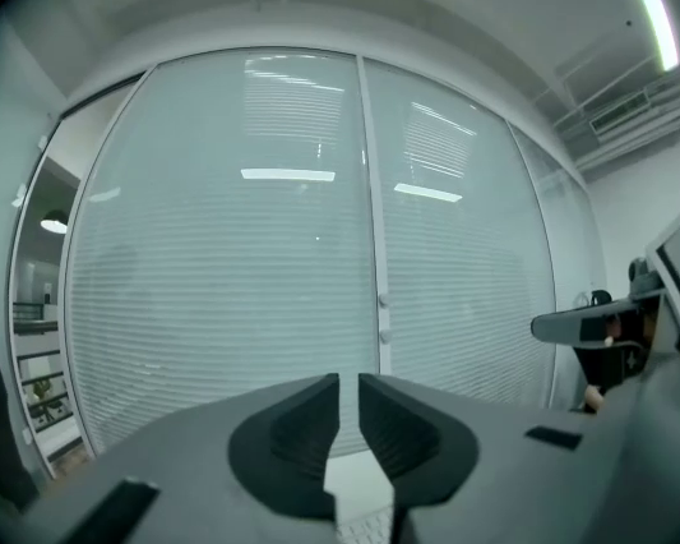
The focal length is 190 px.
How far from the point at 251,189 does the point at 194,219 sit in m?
0.162

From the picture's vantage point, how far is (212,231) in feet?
1.381

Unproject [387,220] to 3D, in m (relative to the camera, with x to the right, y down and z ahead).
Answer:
(0.128, -0.143, 0.511)

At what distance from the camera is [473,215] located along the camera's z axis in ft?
1.955

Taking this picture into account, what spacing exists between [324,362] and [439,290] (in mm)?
373

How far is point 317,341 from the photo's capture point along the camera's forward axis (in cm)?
43.5

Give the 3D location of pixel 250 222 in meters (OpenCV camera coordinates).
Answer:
(-0.217, -0.120, 0.442)

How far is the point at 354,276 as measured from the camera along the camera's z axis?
474 millimetres

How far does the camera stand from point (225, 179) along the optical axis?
0.443 m

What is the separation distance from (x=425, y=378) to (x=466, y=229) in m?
0.501

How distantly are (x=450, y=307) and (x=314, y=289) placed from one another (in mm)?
400

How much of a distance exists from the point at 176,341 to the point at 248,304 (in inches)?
8.05

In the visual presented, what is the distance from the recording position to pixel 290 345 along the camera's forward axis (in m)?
0.422

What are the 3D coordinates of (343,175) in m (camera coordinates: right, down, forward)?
(0.008, -0.271, 0.510)

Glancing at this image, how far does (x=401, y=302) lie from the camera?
18.94 inches

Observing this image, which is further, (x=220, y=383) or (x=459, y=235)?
(x=459, y=235)

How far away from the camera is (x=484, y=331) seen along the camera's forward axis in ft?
1.761

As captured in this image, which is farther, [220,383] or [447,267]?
[447,267]

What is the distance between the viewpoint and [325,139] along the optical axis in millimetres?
519

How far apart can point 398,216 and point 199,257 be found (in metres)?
0.525
